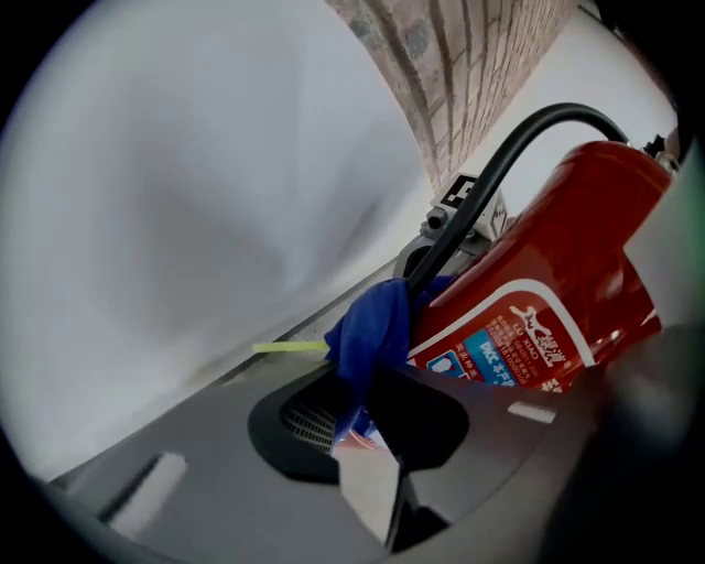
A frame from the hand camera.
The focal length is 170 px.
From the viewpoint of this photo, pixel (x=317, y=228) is 154 mm away.
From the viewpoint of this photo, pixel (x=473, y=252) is 167 mm away.
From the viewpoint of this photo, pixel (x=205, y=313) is 95 mm away.
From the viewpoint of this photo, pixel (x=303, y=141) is 85 mm away.
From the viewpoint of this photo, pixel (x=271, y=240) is 115 mm away.
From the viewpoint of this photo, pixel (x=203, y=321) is 96 mm away.
